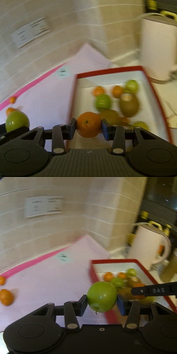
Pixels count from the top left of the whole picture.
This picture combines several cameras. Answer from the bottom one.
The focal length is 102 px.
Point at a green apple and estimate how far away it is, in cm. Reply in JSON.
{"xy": [102, 297], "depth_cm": 13.1}
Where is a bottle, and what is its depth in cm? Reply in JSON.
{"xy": [172, 265], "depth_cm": 43.4}
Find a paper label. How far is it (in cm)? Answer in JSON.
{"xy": [63, 257], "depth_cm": 43.6}
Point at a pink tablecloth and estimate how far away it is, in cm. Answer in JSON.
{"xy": [53, 280], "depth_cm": 34.1}
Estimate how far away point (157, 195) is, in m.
0.439
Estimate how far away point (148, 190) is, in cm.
45.3
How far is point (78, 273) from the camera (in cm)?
39.8
